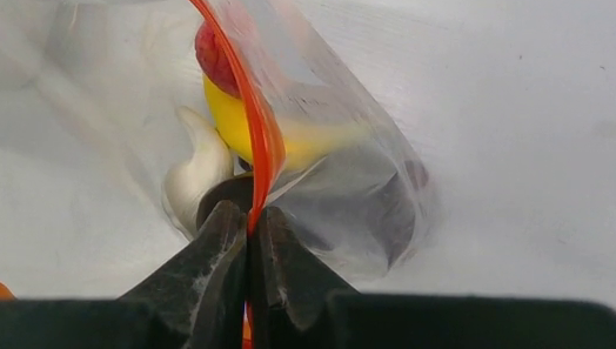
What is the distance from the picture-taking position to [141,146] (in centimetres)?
38.9

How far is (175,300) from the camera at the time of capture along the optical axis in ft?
0.254

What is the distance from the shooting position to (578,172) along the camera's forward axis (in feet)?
1.166

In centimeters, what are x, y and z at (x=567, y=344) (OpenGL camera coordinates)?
(1.6, -1.1, -3.5)

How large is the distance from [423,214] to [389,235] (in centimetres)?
3.1

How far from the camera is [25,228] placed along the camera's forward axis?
40.2 cm

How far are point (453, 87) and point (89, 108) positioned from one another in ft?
0.921

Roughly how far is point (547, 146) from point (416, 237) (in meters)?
0.107

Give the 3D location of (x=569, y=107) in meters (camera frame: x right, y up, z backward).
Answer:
(0.175, 0.046, -0.358)

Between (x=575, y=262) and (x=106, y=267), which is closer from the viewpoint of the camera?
(x=575, y=262)

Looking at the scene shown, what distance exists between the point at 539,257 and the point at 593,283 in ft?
0.117

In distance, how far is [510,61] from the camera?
363mm

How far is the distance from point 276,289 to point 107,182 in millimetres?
347

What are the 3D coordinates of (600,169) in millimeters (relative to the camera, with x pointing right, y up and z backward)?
(192, 4, -354)

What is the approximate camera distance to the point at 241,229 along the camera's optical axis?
124mm

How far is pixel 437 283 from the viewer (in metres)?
0.364

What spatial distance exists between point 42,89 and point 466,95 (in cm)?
33.1

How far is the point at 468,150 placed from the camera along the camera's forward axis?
36.4 centimetres

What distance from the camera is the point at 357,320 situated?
3.6 cm

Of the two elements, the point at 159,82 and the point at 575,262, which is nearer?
the point at 575,262
